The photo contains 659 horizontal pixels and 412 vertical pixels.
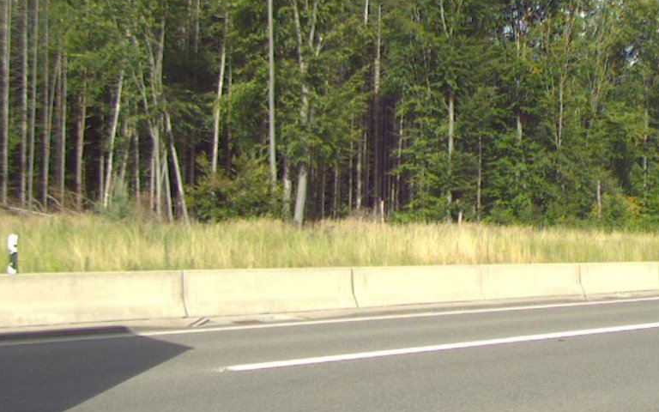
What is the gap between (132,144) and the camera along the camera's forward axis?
64.1 meters

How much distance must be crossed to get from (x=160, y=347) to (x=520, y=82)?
62.0m

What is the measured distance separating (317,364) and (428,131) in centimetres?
5036

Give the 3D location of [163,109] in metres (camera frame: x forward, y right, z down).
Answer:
(56.69, -10.49, -5.97)

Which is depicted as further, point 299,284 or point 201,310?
point 299,284

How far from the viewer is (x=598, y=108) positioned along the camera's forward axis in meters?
69.1

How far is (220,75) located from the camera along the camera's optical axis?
57.9 metres

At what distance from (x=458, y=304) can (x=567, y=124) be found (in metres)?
51.4

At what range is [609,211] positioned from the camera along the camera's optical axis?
5931 centimetres

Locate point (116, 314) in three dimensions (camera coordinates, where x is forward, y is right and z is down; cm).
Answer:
(1387, -331, 166)

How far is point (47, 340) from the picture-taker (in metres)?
12.0

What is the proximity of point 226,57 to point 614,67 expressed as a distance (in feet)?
107

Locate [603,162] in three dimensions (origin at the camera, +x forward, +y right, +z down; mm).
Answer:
(69236, 22911, -3489)

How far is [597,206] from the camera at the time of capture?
65.4 metres

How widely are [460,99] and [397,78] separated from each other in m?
5.15

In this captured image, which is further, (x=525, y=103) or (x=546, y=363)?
(x=525, y=103)

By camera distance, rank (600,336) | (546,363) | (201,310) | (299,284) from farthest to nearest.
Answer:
(299,284), (201,310), (600,336), (546,363)

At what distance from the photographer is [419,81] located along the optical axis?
60.2 metres

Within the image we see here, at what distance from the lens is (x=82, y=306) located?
13701mm

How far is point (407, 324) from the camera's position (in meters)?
14.0

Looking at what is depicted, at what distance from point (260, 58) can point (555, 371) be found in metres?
43.5

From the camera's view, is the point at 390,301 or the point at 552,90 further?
the point at 552,90

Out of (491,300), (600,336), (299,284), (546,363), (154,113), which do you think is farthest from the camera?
(154,113)
